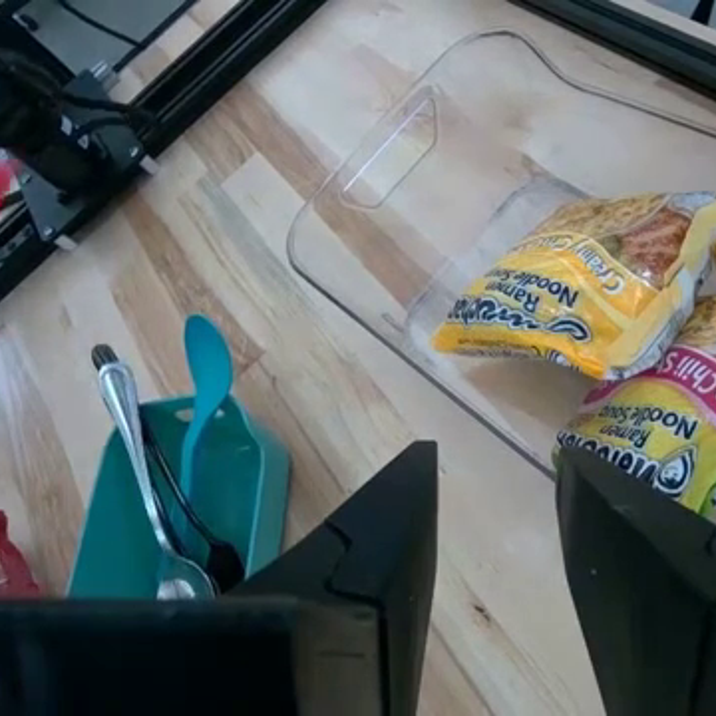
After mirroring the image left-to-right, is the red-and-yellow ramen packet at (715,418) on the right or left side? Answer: left
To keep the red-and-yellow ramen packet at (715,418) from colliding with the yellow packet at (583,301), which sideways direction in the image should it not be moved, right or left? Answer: left
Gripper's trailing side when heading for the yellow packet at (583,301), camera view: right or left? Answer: left
